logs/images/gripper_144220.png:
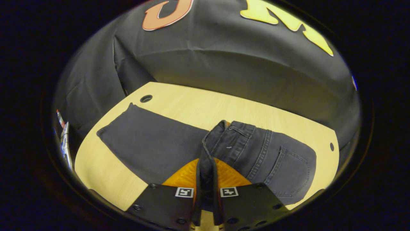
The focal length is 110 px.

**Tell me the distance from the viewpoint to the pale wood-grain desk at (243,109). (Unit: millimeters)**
324

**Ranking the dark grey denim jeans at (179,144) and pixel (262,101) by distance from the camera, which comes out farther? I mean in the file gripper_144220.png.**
pixel (262,101)

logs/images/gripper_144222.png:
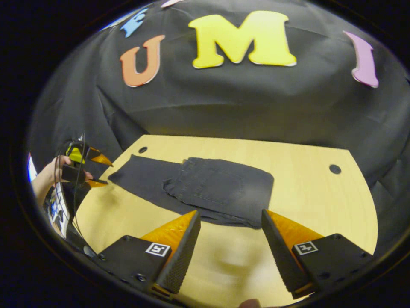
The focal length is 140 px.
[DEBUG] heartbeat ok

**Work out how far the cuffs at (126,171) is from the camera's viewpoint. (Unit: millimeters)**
530

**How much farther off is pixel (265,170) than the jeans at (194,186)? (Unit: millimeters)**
58

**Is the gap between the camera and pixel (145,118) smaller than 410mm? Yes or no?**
No

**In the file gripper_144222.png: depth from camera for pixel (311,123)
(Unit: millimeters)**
394

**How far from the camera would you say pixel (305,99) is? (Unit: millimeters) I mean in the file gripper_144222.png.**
342

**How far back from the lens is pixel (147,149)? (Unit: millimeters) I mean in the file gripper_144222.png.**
675

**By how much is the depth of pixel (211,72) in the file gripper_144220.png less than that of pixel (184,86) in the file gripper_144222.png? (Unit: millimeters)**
155

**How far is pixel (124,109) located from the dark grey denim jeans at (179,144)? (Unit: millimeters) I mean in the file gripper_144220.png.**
316

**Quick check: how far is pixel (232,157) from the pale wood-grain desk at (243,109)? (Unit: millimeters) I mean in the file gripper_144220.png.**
213

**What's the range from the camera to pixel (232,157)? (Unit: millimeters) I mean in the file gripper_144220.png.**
160

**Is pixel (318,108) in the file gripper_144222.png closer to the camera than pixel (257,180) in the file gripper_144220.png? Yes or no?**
No

